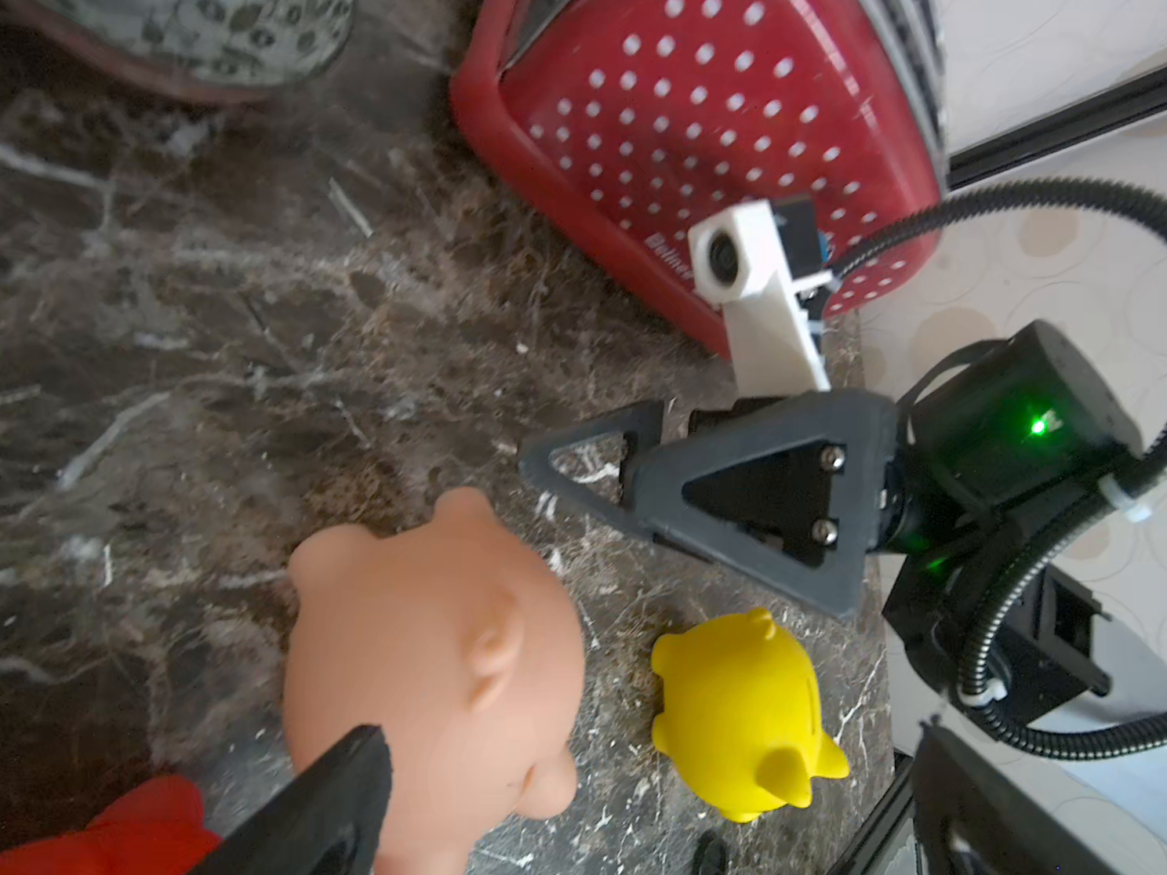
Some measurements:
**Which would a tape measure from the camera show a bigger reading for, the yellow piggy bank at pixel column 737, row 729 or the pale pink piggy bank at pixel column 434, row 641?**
the yellow piggy bank

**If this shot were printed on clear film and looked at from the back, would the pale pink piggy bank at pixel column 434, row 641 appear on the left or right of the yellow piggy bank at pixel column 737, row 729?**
right

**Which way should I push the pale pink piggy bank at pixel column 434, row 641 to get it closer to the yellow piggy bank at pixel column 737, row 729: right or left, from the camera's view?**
right

